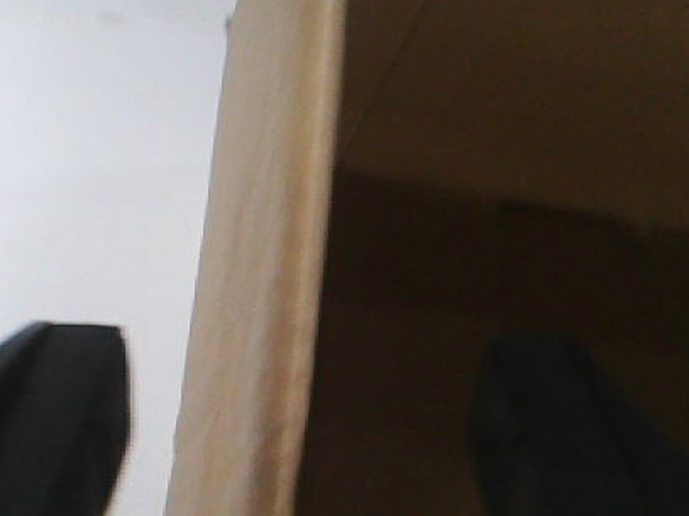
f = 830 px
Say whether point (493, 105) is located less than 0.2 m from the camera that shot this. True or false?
False
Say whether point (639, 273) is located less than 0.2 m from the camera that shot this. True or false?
False
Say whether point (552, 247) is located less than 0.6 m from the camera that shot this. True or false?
True
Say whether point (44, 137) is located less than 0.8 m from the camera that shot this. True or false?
True
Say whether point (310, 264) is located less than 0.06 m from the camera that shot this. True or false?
False
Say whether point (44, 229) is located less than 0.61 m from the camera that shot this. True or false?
True
